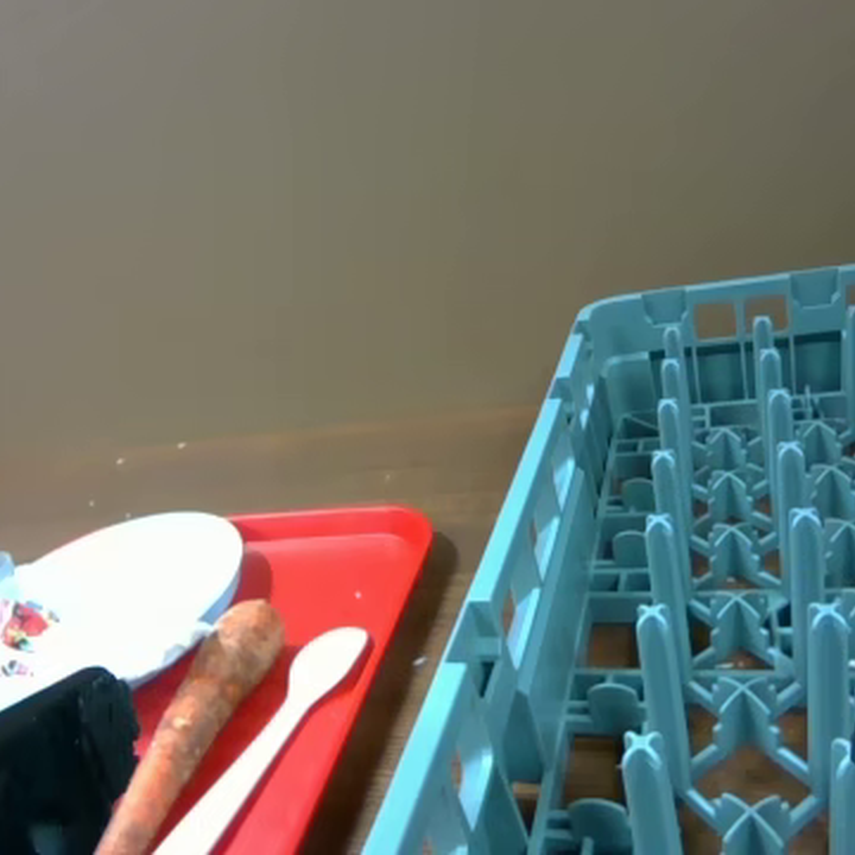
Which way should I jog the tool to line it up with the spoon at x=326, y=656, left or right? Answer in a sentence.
To center on the spoon at x=326, y=656, the arm must translate left.

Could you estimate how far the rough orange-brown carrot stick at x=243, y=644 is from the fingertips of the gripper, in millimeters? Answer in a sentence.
Distance from the claw tips to the rough orange-brown carrot stick at x=243, y=644 is estimated at 316 mm.

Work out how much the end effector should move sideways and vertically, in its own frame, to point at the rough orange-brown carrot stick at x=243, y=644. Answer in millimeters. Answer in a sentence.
Aligning the claw with the rough orange-brown carrot stick at x=243, y=644 in the gripper's frame takes 123 mm left and 183 mm down.

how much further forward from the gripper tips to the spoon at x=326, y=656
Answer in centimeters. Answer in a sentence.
The forward offset of the spoon at x=326, y=656 from the gripper's fingertips along the gripper's axis is 23.8 cm.

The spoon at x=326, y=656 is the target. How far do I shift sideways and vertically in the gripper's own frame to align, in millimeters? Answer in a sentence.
Aligning the claw with the spoon at x=326, y=656 in the gripper frame takes 86 mm left and 200 mm down.

